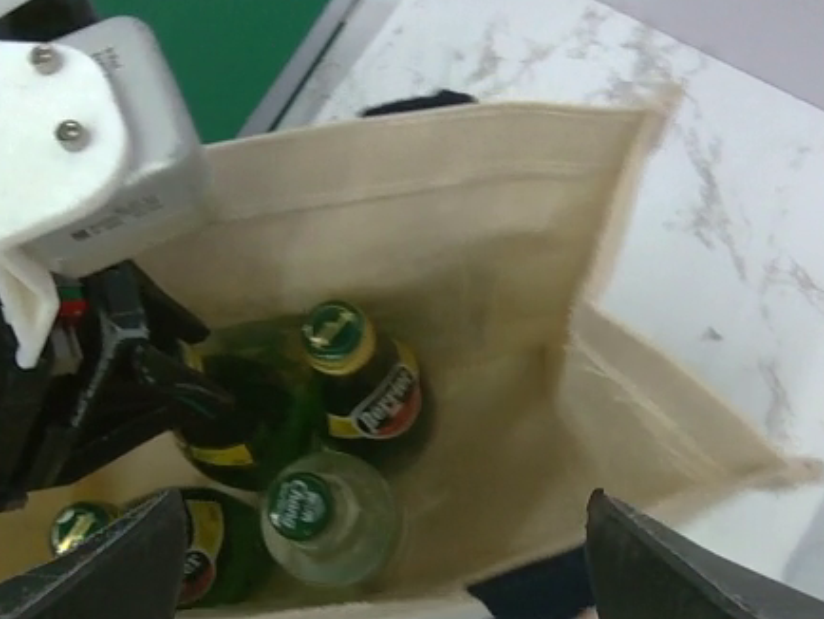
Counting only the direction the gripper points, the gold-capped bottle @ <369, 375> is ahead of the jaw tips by 14 cm.
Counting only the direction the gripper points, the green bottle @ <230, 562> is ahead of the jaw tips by 10 cm.
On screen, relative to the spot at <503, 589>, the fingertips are higher.
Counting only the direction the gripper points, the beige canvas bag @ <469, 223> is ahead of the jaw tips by 14 cm.
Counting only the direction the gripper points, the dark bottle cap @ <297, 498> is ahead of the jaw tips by 8 cm.
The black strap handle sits 6 cm from the gripper's fingertips.
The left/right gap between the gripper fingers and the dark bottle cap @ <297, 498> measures 4 cm left.
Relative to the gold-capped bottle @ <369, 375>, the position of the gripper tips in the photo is lower.
